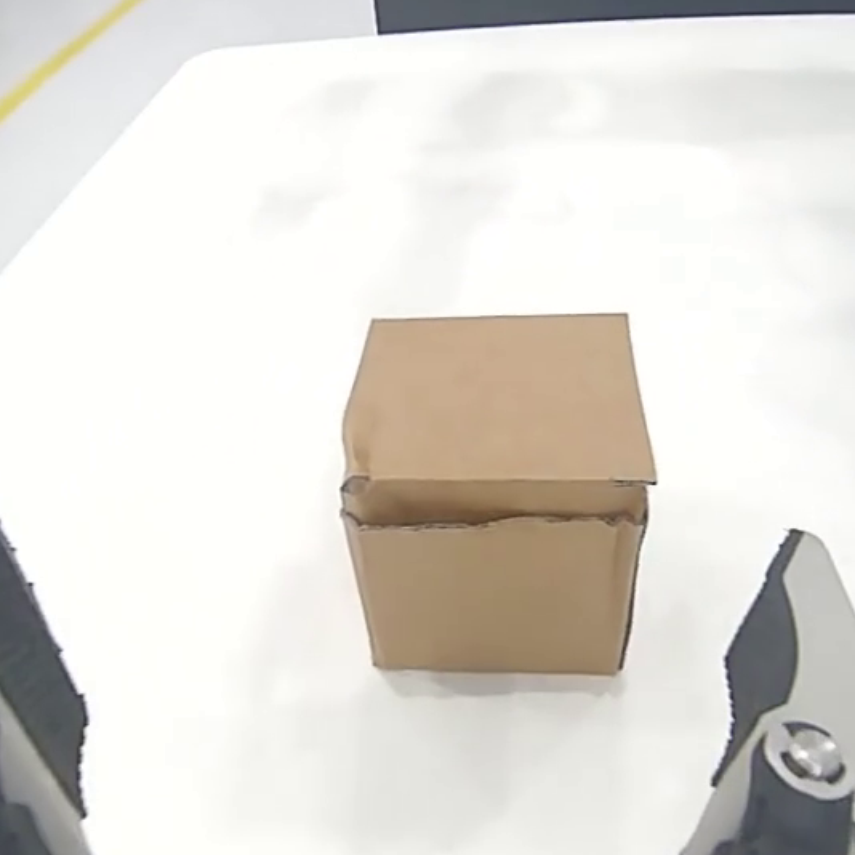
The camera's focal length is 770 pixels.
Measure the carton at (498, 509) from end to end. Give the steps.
Physical size ≈ 11.1 cm
Opposite edges: (498, 317), (498, 671)
Size in the image = 671 − 317 = 354 px
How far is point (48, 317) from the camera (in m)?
0.423
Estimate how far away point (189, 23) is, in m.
2.781
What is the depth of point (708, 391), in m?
0.322
